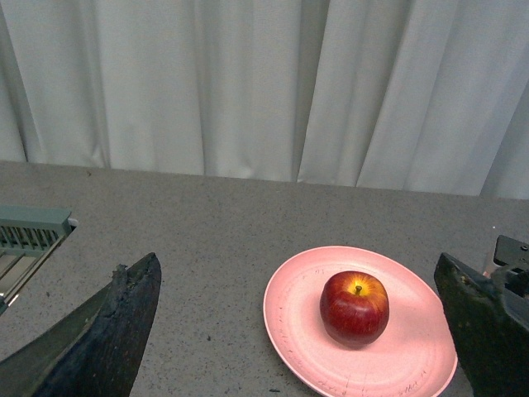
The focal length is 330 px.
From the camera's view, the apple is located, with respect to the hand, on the right.
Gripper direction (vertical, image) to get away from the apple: up.
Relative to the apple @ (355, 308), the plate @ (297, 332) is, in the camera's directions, 5.6 cm left, 4.3 cm down and 4.7 cm forward.
